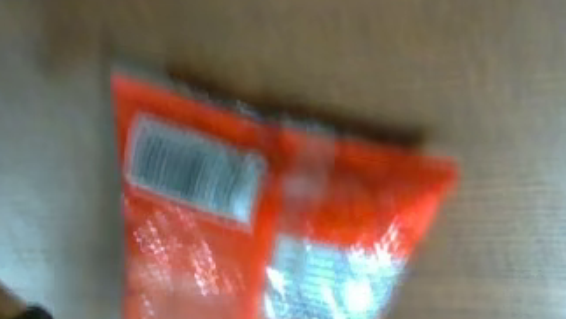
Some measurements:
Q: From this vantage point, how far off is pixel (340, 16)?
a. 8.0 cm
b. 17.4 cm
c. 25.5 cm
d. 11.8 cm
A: b.
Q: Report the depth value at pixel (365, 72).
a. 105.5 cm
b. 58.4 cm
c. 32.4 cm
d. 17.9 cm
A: d.
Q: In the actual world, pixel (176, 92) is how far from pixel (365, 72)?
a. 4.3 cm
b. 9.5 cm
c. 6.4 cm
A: c.
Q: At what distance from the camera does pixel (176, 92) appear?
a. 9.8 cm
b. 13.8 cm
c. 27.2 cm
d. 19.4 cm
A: d.
